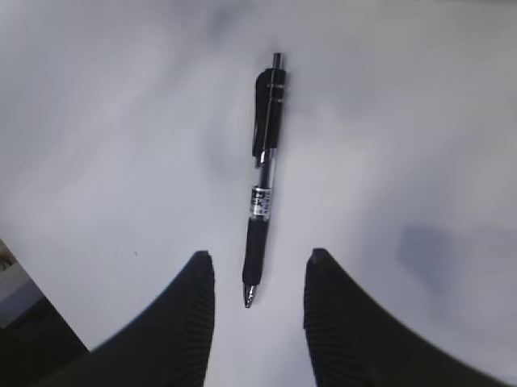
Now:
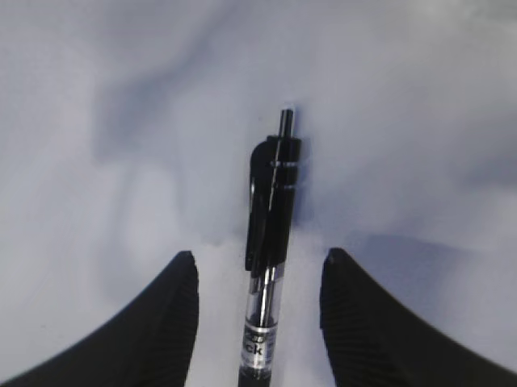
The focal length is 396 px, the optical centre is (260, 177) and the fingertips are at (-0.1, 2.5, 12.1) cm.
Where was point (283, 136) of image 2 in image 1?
[275, 68]
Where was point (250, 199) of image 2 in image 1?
[255, 110]
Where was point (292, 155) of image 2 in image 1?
[281, 80]
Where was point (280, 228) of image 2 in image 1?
[274, 126]
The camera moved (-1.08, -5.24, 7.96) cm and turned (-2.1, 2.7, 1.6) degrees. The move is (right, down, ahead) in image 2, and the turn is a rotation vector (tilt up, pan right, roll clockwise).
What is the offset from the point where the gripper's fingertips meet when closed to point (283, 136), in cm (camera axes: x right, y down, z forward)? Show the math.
Match in image 1: (275, 68)
Lens distortion: small
Without the rotation = (275, 68) rotated by (2.1, -2.7, -1.6) degrees = (253, 52)
Shift in y = 52 − 136 = -84 px
Pixels from centre = 52 − 177 = -125 px
Depth = (focal length × move down − pixels from centre × move ahead) ÷ shift = (396 × (-5.24) − (-125) × 7.96) ÷ (-84) = (-2075.04 − (-995)) ÷ (-84) = -1080.04 ÷ (-84) = 12.9 cm
Right of the camera = (x − centre x) × depth ÷ focal length = (283 − 260) × 12.9 ÷ 396 = 0.7 cm
Down from the camera = (y − centre y) × depth ÷ focal length = (136 − 177) × 12.9 ÷ 396 = -1.3 cm
From the fingertips = (right, down, depth) − fingertips = (0.7, -1.3, 12.9) − (-0.1, 2.5, 12.1) = (0.8, -3.8, 0.8) cm
Would closing now pinch that exact spot? no
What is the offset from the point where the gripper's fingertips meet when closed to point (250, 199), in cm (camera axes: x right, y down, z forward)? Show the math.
Match in image 1: (255, 110)
Lens distortion: small
Without the rotation = (255, 110) rotated by (2.1, -2.7, -1.6) degrees = (234, 95)
Shift in y = 95 − 199 = -104 px
Pixels from centre = 95 − 177 = -82 px
Depth = (focal length × move down − pixels from centre × move ahead) ÷ shift = (396 × (-5.24) − (-82) × 7.96) ÷ (-104) = (-2075.04 − (-652.72)) ÷ (-104) = -1422.32 ÷ (-104) = 13.7 cm
Right of the camera = (x − centre x) × depth ÷ focal length = (250 − 260) × 13.7 ÷ 396 = -0.3 cm
Down from the camera = (y − centre y) × depth ÷ focal length = (199 − 177) × 13.7 ÷ 396 = 0.8 cm
From the fingertips = (right, down, depth) − fingertips = (-0.3, 0.8, 13.7) − (-0.1, 2.5, 12.1) = (-0.2, -1.7, 1.6) cm
Would closing now pinch that exact spot? no
